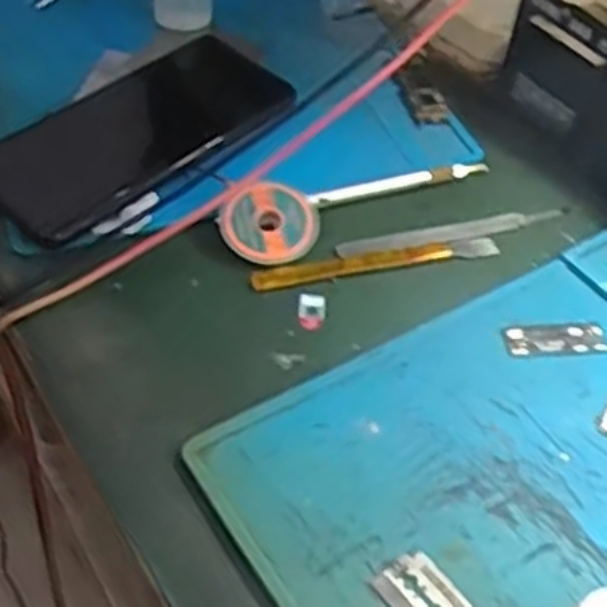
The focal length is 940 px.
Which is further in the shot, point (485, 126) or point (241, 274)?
point (485, 126)

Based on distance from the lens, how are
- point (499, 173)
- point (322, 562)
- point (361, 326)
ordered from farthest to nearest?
point (499, 173), point (361, 326), point (322, 562)

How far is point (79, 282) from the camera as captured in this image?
0.41 m

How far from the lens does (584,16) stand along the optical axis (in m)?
0.44

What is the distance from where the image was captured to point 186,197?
1.381 ft

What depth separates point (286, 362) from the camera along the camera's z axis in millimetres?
401

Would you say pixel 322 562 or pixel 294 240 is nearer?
pixel 322 562

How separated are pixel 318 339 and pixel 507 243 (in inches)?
4.36

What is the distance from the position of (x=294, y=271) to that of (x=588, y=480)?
0.15 meters

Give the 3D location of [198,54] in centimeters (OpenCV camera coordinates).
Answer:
(-5.8, -13.8, 50.9)

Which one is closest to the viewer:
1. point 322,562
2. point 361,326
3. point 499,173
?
point 322,562

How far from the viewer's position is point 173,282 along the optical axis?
421mm

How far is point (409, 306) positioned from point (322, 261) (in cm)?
4.4

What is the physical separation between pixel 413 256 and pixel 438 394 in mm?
81

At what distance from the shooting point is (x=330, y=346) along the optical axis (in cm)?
40.7

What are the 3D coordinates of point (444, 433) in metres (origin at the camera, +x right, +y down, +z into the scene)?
(0.055, 0.051, 0.377)

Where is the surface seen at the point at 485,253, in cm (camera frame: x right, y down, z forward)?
(8.7, -2.4, 45.0)

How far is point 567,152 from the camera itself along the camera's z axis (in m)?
0.48

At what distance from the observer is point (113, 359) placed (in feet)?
1.31

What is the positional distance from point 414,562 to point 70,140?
0.890 ft

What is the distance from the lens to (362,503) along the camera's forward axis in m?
0.35

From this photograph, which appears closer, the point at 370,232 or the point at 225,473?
the point at 225,473

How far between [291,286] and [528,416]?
115mm
